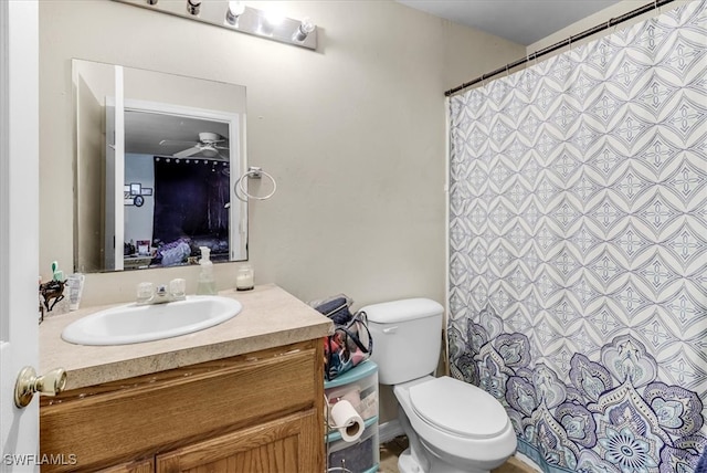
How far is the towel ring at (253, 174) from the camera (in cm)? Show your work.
Opposite edges: (233, 187), (277, 187)
True span ≈ 19.9 cm
Span in the image = 277 − 233 = 44 px
Focal length ≈ 340 px
Depth = focal length × true span ÷ span in the image = 340 × 19.9 ÷ 44 = 153.8 cm
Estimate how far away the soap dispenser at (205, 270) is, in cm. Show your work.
Opposite edges: (207, 246), (206, 294)
True span ≈ 19.5 cm
Span in the image = √((207 − 206)² + (294 − 246)²) = 48 px
Depth = focal length × true span ÷ span in the image = 340 × 19.5 ÷ 48 = 138.1 cm
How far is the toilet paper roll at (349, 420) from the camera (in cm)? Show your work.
Opposite edges: (335, 403), (359, 438)
True span ≈ 14.4 cm
Span in the image = √((359 − 335)² + (438 − 403)²) = 42 px
Depth = focal length × true span ÷ span in the image = 340 × 14.4 ÷ 42 = 116.6 cm
